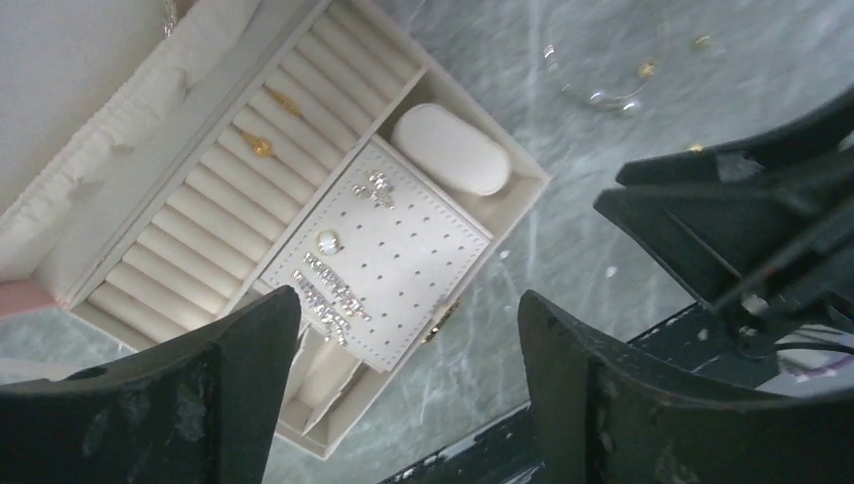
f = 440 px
Rejecting the object shown higher in the frame, which of the tiny gold stud earring seen at (259, 143) or the small pale round stud seen at (330, 246) would be chosen? -> the small pale round stud
Picture a shutter sliding down over the image from the top. Which gets covered first: the small pale round stud seen at (330, 246) or the tiny gold stud earring seen at (259, 143)? -> the tiny gold stud earring
If I rotate the picture 270 degrees clockwise, is the gripper above or below the tiny gold stud earring seen at (259, 143)? -> above
Should someone behind the camera, looking the same way, grab the jewelry box seen at (271, 196) with their right or left hand if they want to reach across their body? -> right
